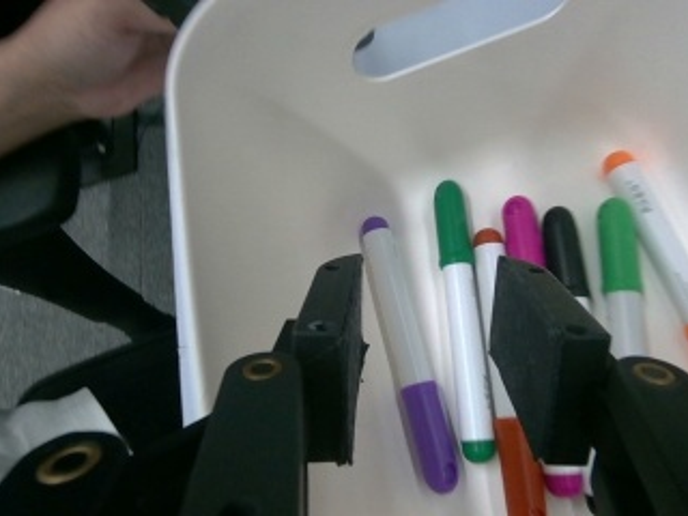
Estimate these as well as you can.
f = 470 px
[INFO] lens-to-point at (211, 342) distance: 106 mm.
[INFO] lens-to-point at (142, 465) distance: 63 mm.
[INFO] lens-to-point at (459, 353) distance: 203 mm.
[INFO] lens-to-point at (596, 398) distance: 70 mm.
